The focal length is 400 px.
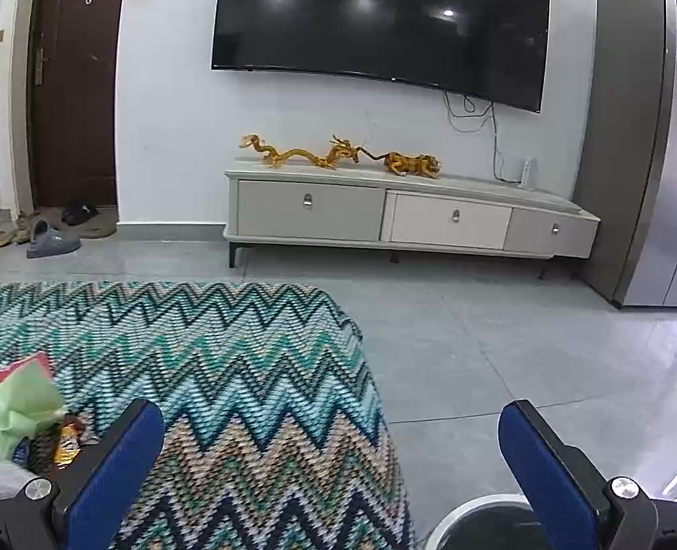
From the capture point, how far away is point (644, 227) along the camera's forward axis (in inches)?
58.48

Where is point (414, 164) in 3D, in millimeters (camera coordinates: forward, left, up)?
(1723, -338, 496)

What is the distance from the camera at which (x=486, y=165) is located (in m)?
1.891

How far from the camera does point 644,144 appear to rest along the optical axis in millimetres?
1428

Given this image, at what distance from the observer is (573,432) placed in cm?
91.8

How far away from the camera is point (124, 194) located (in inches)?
68.72

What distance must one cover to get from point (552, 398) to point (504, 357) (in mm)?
234

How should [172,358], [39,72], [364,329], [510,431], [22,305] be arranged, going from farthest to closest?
[39,72]
[364,329]
[22,305]
[172,358]
[510,431]

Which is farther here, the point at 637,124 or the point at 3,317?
the point at 637,124

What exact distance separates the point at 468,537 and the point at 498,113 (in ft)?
6.195

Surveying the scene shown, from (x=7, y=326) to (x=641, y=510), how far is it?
20.55 inches

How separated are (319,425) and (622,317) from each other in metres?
1.955

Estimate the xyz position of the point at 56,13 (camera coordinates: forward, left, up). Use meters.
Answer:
(1.706, 1.837, 1.754)

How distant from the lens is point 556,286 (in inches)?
72.99

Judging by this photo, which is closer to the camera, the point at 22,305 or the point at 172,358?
the point at 172,358

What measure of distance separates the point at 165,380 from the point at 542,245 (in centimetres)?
190.6

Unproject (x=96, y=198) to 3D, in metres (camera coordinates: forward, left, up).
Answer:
(2.276, 1.599, 0.521)

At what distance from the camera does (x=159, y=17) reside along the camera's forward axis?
1409mm

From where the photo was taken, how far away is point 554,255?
6.030 feet

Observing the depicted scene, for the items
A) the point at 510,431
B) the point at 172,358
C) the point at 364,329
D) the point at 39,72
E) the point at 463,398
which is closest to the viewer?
the point at 510,431

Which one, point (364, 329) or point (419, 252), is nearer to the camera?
point (364, 329)

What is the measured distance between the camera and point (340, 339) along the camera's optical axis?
1.328 ft

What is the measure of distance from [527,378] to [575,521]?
1244 millimetres
